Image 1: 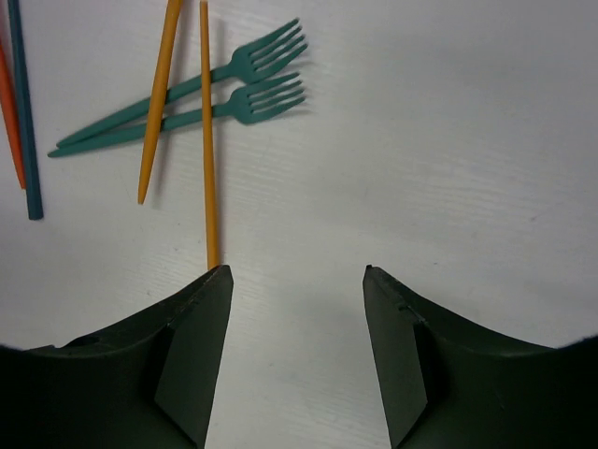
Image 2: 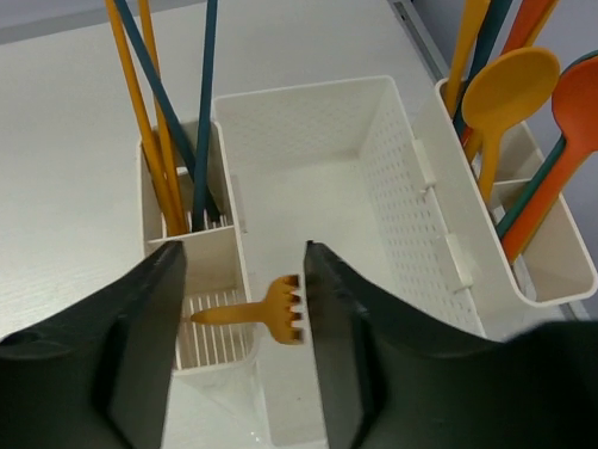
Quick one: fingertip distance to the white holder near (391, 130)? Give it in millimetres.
around 199 mm
